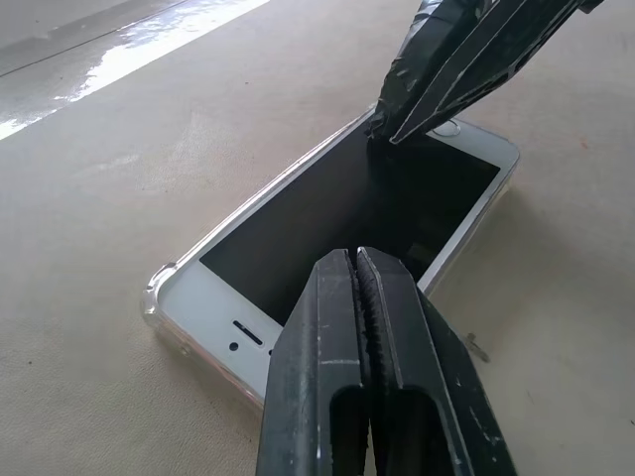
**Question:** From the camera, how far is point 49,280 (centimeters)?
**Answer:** 10.9 centimeters

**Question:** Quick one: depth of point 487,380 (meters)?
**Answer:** 0.099 meters

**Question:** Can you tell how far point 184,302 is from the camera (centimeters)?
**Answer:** 10.0 centimeters

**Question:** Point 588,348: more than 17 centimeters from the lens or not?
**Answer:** no

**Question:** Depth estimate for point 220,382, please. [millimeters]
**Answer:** 96 millimeters

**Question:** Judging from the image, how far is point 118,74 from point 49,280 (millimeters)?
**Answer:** 101 millimeters

